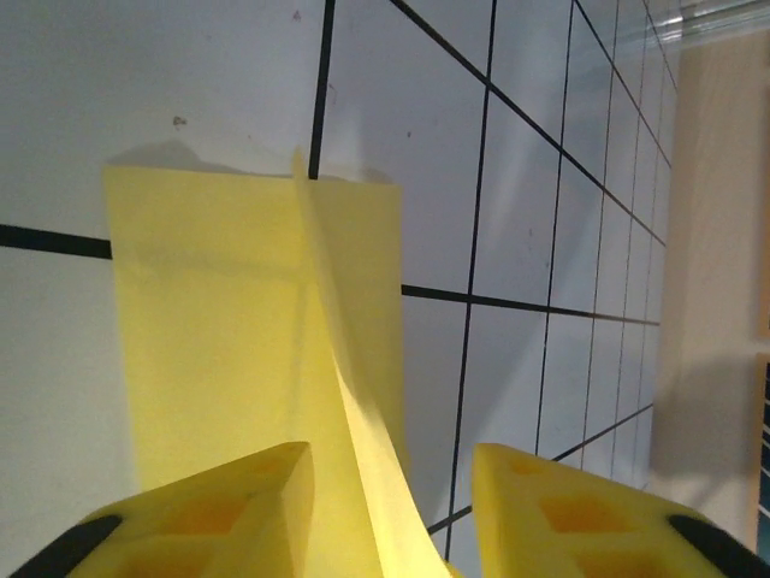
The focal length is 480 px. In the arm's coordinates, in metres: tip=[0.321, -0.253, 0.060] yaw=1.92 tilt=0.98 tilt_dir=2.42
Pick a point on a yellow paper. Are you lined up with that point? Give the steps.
Yellow paper: pixel (260, 306)
Where the gripper would land if lowered vertically: (237, 416)
Offset right in the picture ≈ 0.007 m
Offset up in the picture ≈ 0.028 m
Picture right, in the arm's axes = (cos(yaw), sin(yaw)) = (cos(1.92), sin(1.92)) = (-0.342, 0.940)
Picture up, in the arm's axes = (-sin(yaw), cos(yaw)) = (-0.940, -0.342)
Move = offset right × picture right + offset up × picture up = 0.007 × (-0.342, 0.940) + 0.028 × (-0.940, -0.342) = (-0.029, -0.003) m
Target = tip + move = (0.321, -0.253) + (-0.029, -0.003) = (0.292, -0.256) m
Length of the move = √((-0.029)² + (-0.003)²) = 0.029 m
Lined up (within 0.02 m)? 0.029 ≥ 0.02, so no
